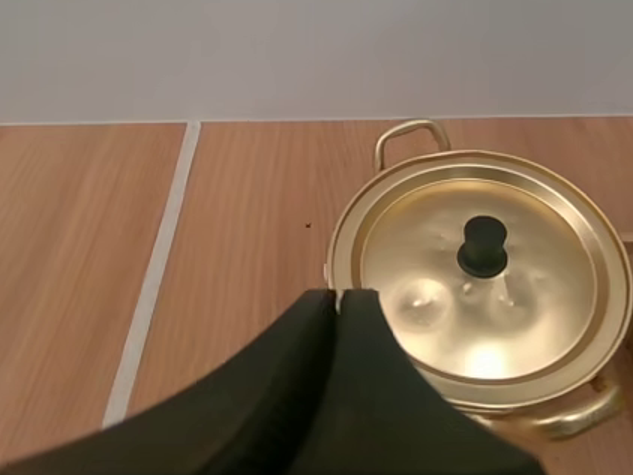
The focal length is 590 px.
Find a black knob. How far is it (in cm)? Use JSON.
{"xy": [482, 246], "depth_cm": 30.4}
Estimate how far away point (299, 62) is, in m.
0.467
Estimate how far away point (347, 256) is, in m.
0.329
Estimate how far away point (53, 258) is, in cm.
41.0
